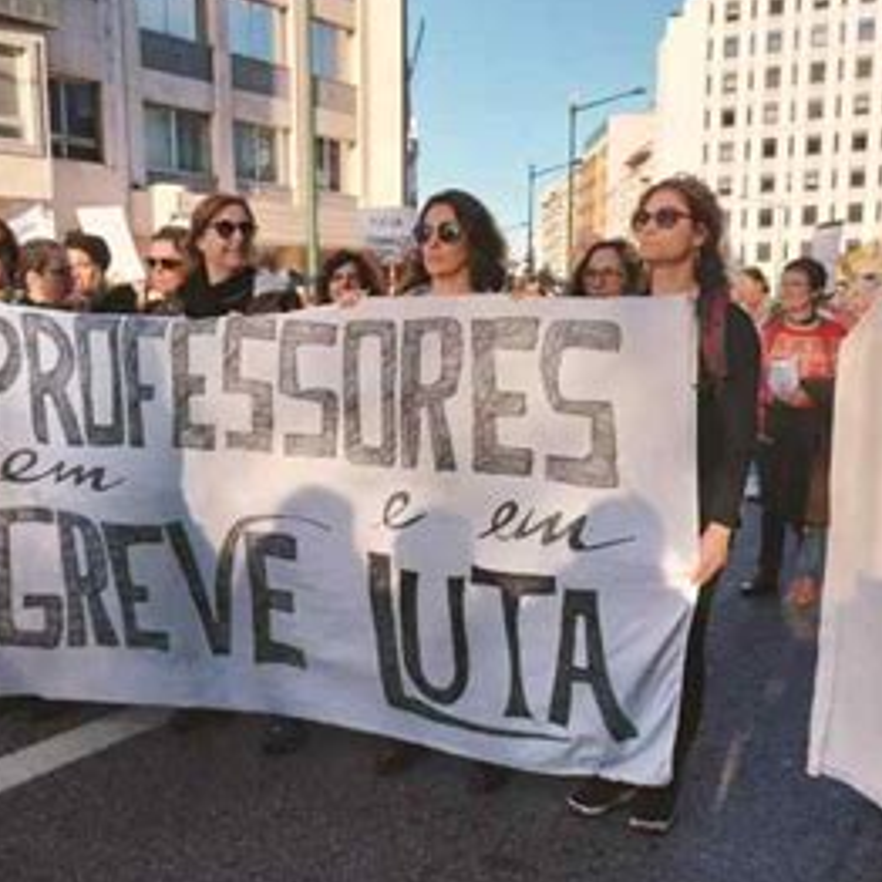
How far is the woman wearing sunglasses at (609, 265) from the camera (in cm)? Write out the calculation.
Opposite edges: (567, 284), (643, 284)
Real span ≈ 33.0 cm
Span in pixels = 643 − 567 = 76 px
Focal length ≈ 1180 px
Depth = focal length × real span / span in pixels = 1180 × 33.0 / 76 = 512.4 cm
